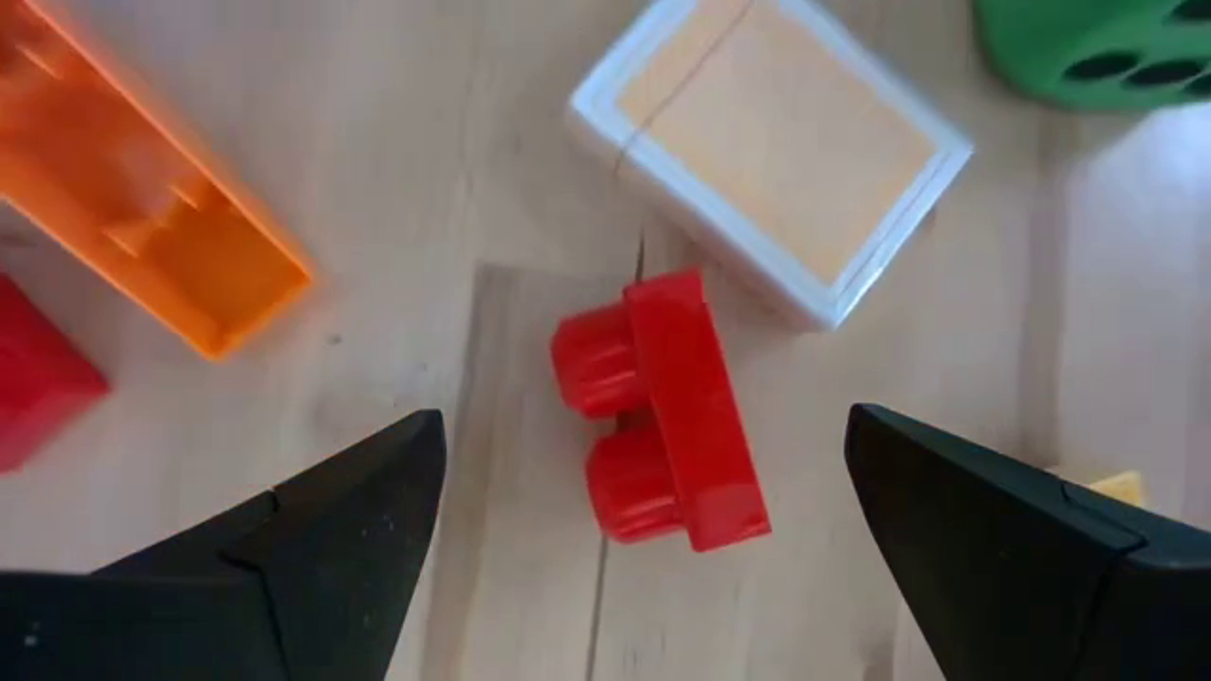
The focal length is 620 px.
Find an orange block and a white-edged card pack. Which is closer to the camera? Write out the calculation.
Orange block: pixel (154, 180), depth ≈ 13.3 cm
White-edged card pack: pixel (774, 154), depth ≈ 15.9 cm
Compare the depths: 13.3 < 15.9
Closer to the camera: orange block
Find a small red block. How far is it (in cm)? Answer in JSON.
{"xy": [659, 436], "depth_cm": 14.5}
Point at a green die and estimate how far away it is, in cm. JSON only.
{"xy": [1096, 46], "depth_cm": 15.5}
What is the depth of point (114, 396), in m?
0.156
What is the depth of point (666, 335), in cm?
14.0
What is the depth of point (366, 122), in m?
0.168
